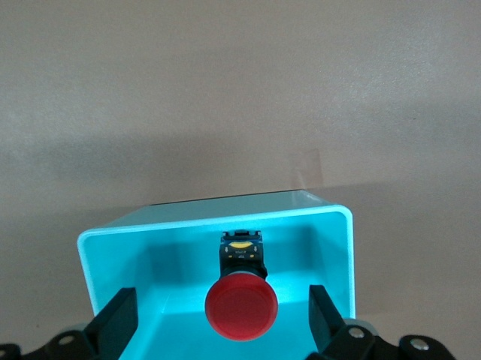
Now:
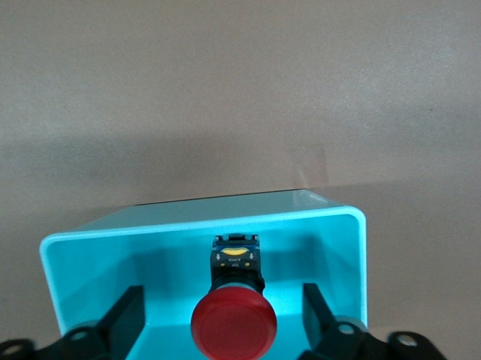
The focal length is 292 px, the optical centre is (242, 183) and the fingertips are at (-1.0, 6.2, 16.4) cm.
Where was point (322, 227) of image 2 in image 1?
[317, 223]
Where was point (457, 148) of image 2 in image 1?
[438, 153]
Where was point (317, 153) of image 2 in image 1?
[313, 157]
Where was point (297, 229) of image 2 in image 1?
[296, 224]
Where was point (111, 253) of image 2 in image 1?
[132, 247]
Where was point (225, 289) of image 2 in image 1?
[233, 276]
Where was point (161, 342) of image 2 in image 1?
[174, 328]
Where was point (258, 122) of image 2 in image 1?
[260, 130]
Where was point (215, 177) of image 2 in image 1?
[222, 179]
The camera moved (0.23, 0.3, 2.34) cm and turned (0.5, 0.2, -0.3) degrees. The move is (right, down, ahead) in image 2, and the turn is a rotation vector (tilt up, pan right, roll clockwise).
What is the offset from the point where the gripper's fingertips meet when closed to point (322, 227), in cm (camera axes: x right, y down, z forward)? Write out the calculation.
Match in image 1: (317, 223)
Lens distortion: small
With the camera's turn undone = (317, 223) rotated by (-0.5, -0.2, 0.3) degrees = (316, 226)
Parallax in x = 316 - 322 = -6 px, too small to triangulate
Depth ~ 18.7 cm
Right of the camera = (x - centre x) * depth / focal length = (322 - 242) * 18.7 / 292 = 5.1 cm
Down from the camera = (y - centre y) * depth / focal length = (227 - 183) * 18.7 / 292 = 2.8 cm
From the fingertips = (right, down, depth) - fingertips = (5.1, 2.8, 18.7) - (-1.0, 6.2, 16.4) = (6.1, -3.4, 2.3) cm
Between the fingers? no
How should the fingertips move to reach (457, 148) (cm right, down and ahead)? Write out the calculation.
Match in image 1: (438, 153)
Lens distortion: small
With the camera's turn undone = (438, 153) rotated by (-0.5, -0.2, 0.3) degrees = (437, 157)
Parallax in x = 437 - 457 = -20 px
Pixels from centre = 437 - 242 = 195 px
Depth = (focal length * move right - pixels from centre * move ahead) / parallax = (292 * 0.23 - 195 * 2.34) / (-20) = (67.16 - 456.3) / (-20) = -389.14 / (-20) = 19.5 cm
Right of the camera = (x - centre x) * depth / focal length = (457 - 242) * 19.5 / 292 = 14.4 cm
Down from the camera = (y - centre y) * depth / focal length = (148 - 183) * 19.5 / 292 = -2.3 cm
From the fingertips = (right, down, depth) - fingertips = (14.4, -2.3, 19.5) - (-1.0, 6.2, 16.4) = (15.4, -8.5, 3.1) cm
Between the fingers? no
